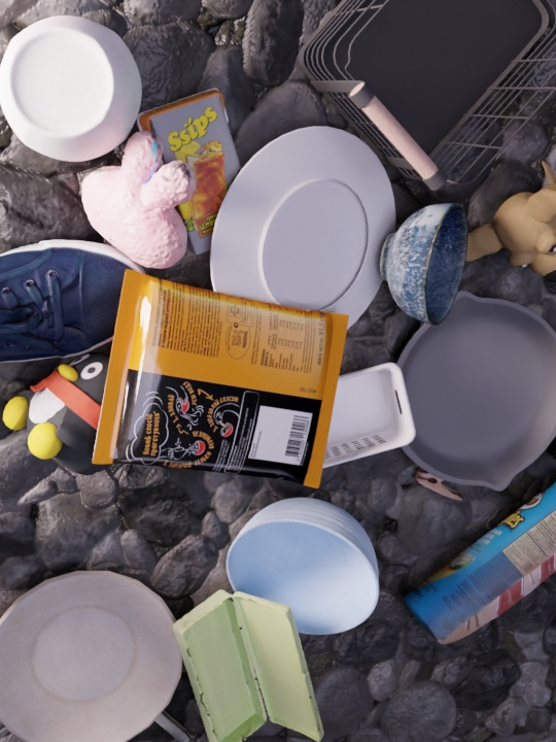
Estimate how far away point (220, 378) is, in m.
0.802
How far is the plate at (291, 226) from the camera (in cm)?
85.0
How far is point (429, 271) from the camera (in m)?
0.858
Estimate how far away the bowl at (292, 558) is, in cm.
92.9
